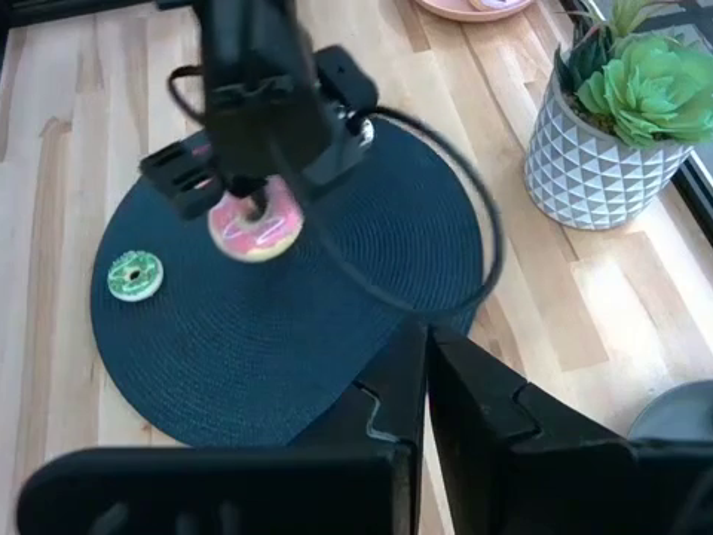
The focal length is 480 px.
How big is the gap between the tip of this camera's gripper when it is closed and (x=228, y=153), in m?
0.181

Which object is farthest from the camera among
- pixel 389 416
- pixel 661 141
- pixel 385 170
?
pixel 385 170

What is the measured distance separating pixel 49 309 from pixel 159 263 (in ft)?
0.377

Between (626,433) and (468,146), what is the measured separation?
12.42 inches

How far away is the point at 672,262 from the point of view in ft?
1.430

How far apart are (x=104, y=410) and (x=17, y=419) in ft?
0.252

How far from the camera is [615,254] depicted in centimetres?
44.5

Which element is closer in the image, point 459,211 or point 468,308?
point 468,308

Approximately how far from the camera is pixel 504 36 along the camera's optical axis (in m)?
0.588

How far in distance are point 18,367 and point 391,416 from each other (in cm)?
50.5

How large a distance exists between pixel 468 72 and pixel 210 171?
369mm

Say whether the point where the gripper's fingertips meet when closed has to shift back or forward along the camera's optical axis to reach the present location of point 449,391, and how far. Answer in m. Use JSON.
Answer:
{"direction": "back", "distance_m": 0.027}

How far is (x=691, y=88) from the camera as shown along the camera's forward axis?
0.336 meters

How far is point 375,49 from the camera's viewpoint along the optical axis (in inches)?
23.52

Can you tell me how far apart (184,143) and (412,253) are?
222 millimetres

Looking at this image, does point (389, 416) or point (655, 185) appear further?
point (655, 185)

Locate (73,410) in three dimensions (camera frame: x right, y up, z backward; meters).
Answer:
(-0.244, -0.124, -0.432)

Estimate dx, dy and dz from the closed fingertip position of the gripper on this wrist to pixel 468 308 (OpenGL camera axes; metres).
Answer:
(0.085, -0.019, -0.325)

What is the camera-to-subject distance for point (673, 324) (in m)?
0.411

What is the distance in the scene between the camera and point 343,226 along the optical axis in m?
0.484

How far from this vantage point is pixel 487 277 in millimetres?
438

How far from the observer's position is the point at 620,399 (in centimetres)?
38.8

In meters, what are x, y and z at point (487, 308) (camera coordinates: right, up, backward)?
(0.120, -0.037, -0.435)

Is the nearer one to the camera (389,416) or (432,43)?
(389,416)

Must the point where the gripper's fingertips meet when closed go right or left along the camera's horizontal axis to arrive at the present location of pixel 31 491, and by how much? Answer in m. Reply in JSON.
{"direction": "left", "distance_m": 0.040}

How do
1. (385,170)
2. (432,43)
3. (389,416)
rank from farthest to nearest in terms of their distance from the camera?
(432,43) > (385,170) > (389,416)

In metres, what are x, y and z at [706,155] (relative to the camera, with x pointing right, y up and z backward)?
(1.131, 0.363, -1.479)
